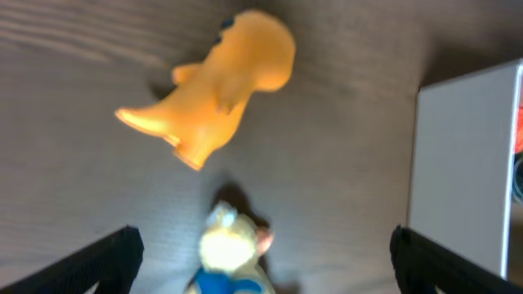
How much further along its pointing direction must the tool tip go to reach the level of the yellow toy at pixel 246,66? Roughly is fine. About 14 cm.
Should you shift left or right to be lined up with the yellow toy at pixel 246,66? Left.
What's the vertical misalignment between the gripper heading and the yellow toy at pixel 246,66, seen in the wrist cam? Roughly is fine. Up by 4 cm.
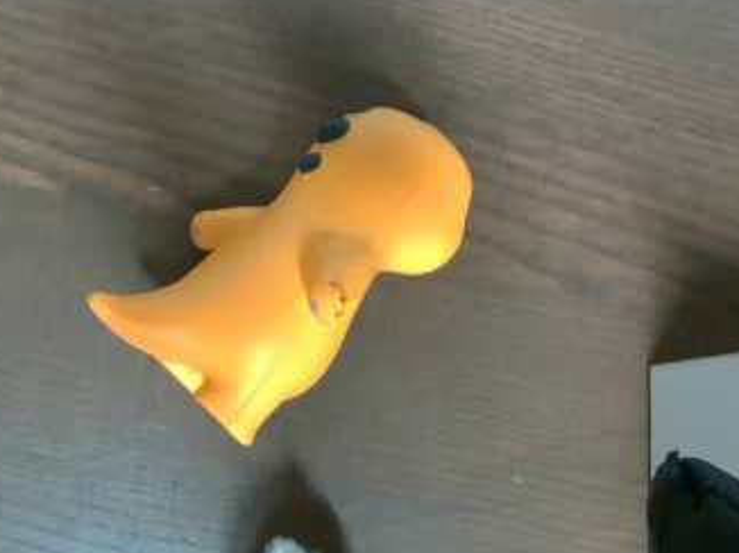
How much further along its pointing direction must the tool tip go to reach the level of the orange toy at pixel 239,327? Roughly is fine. About 14 cm.
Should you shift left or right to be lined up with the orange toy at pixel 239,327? Left.
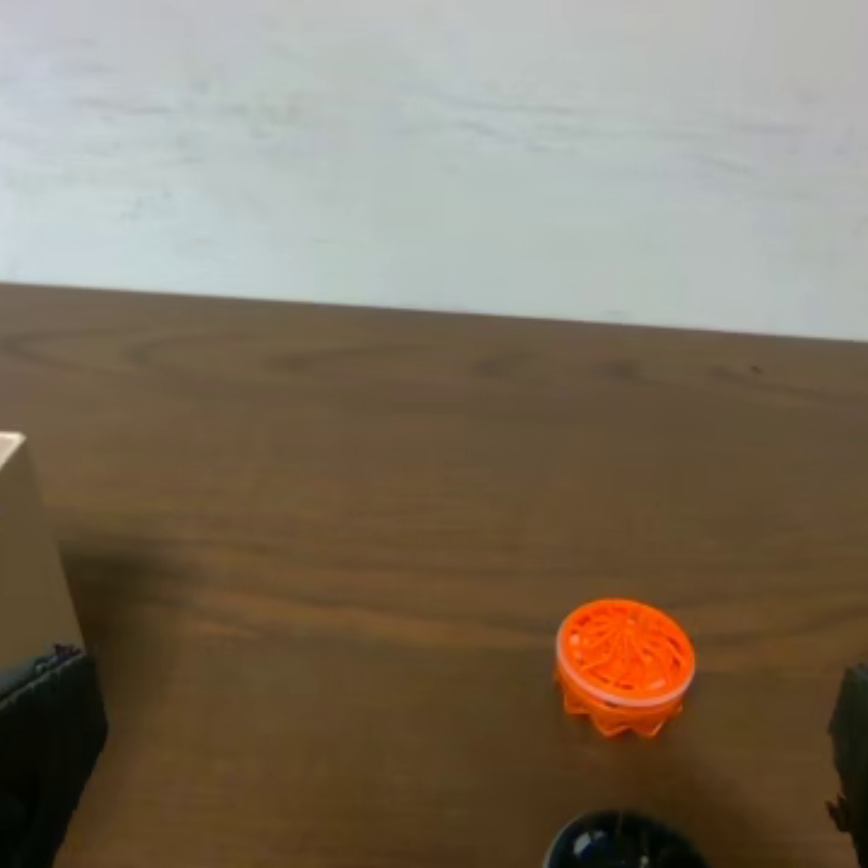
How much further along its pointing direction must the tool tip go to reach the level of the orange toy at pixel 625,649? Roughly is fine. About 16 cm.
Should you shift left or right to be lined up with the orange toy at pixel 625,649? Right.
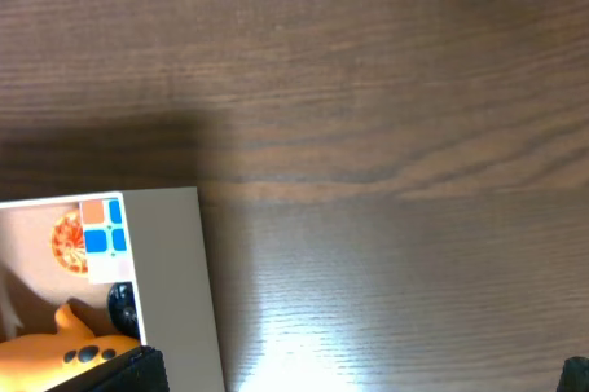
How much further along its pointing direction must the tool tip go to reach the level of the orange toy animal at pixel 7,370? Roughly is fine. About 15 cm.
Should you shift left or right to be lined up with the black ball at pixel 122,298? Left.
